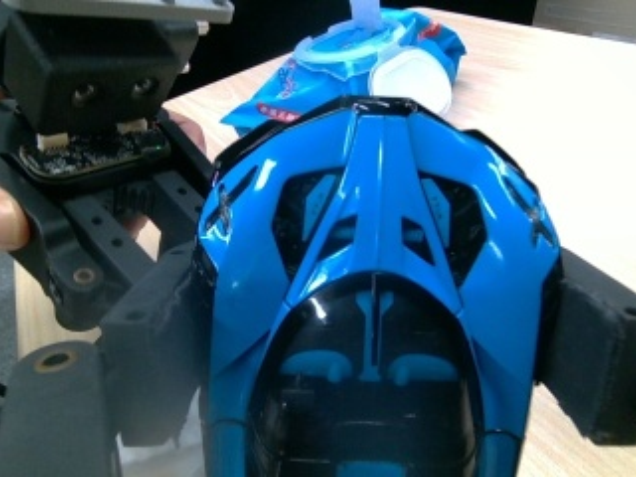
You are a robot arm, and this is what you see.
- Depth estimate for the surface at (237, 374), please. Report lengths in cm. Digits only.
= 7.4
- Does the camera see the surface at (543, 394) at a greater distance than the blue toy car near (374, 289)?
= Yes
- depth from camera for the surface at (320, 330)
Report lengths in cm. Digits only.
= 7.1
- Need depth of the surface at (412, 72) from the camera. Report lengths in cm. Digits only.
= 35.0
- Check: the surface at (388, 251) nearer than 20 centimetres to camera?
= Yes
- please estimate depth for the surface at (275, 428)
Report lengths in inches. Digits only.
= 3.0
